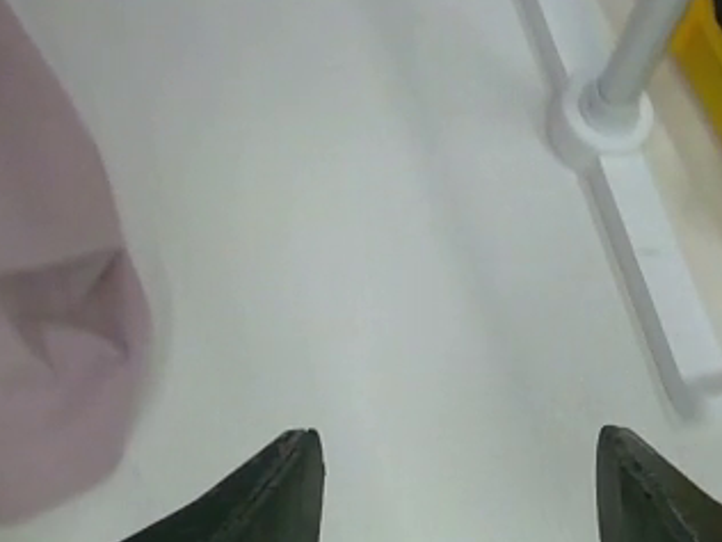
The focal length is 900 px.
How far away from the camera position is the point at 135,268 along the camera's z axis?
0.471 m

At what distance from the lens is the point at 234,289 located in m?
0.471

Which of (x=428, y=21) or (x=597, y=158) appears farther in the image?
(x=428, y=21)

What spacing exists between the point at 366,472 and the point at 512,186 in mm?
187

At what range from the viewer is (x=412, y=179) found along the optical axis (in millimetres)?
508

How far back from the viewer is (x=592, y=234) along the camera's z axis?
50.5cm

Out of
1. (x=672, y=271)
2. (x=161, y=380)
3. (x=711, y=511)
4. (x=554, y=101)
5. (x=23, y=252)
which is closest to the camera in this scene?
(x=711, y=511)

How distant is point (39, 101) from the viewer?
0.395 meters

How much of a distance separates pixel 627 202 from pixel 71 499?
1.071 ft

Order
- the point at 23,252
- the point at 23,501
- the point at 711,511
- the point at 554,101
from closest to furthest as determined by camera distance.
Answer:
the point at 711,511 → the point at 23,252 → the point at 23,501 → the point at 554,101

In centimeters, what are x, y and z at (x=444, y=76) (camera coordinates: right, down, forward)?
(5.1, -11.6, 54.1)

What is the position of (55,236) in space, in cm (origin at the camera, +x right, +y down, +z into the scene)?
(-12.2, -1.3, 37.6)

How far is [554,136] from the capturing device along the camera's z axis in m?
0.523

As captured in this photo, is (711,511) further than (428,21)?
No

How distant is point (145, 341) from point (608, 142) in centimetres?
27.4

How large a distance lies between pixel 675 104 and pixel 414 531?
314mm

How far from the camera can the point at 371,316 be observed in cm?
47.1

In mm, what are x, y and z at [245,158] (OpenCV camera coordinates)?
(-62, -61, 504)

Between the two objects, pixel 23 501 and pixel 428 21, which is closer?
pixel 23 501

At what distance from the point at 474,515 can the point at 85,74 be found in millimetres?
319

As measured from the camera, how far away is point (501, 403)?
1.498 ft

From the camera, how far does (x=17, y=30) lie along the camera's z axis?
0.396 metres
